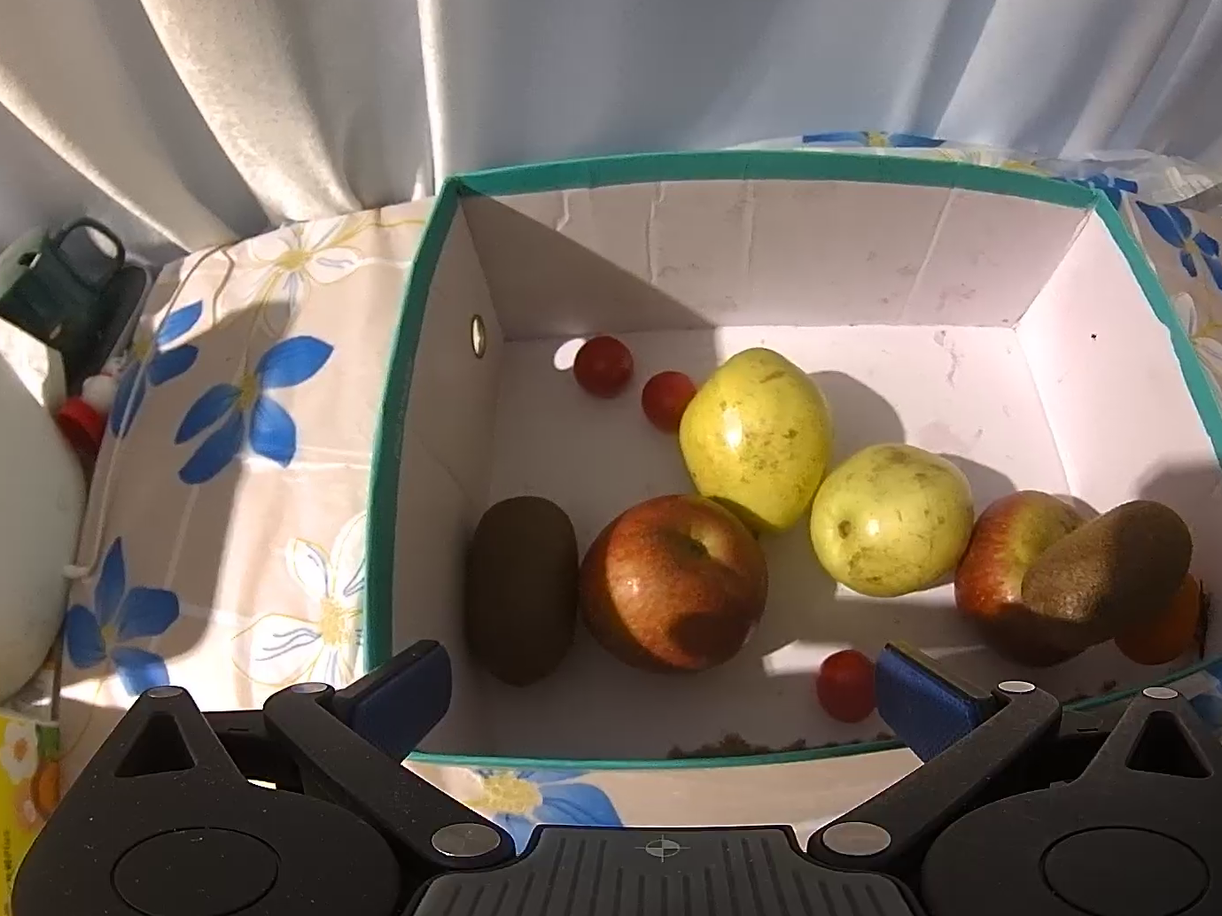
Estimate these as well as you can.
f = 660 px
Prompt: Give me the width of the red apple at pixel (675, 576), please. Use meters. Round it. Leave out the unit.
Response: 0.06

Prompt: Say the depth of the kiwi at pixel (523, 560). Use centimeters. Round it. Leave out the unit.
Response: 23

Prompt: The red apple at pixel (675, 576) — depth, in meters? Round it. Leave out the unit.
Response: 0.21

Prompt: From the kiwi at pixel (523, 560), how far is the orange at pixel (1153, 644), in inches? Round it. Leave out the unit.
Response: 9

